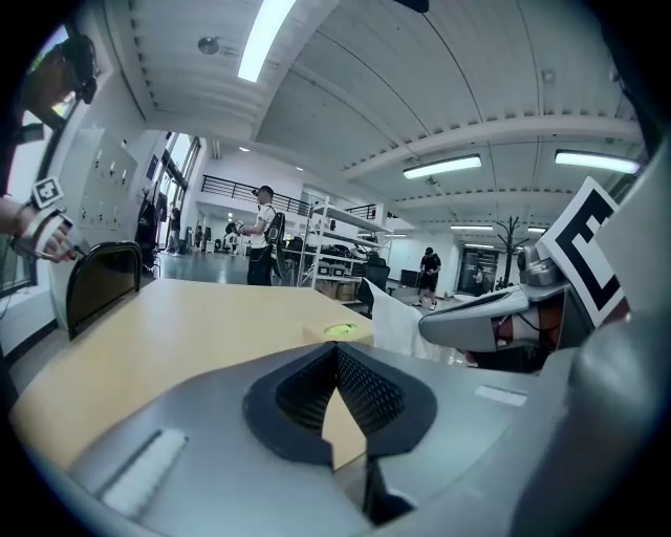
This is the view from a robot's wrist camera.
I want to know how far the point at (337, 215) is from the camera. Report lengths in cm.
About 290.1 cm
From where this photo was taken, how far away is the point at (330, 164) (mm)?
About 2809 mm
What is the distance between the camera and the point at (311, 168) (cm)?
About 267.5 cm
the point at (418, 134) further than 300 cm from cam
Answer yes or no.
No
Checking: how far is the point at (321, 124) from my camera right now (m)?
About 1.760 m
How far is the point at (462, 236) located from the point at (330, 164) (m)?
About 5.855 m
